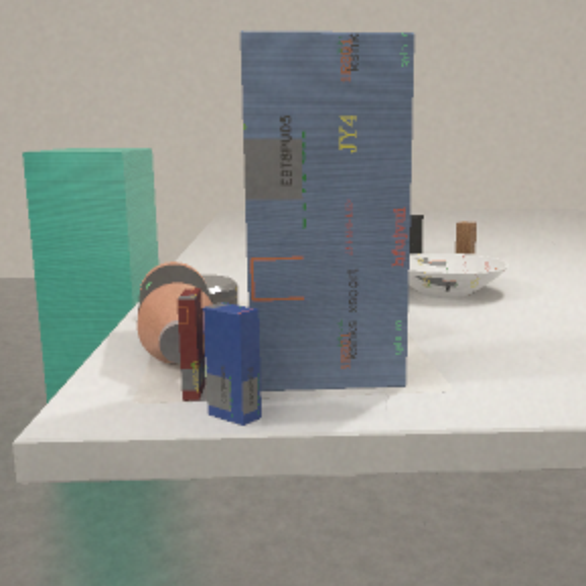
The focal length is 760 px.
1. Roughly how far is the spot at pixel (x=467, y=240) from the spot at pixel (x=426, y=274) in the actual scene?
28 cm
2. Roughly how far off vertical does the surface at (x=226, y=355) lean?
0°
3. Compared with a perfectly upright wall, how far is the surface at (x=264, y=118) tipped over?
0°
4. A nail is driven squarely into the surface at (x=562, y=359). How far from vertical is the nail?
0°
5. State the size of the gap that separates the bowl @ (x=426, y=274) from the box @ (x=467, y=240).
14 cm
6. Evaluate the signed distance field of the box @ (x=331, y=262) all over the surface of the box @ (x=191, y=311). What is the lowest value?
3 cm
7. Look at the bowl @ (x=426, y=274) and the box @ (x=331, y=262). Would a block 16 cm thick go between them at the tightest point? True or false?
true
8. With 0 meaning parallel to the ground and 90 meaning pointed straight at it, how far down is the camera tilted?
12°
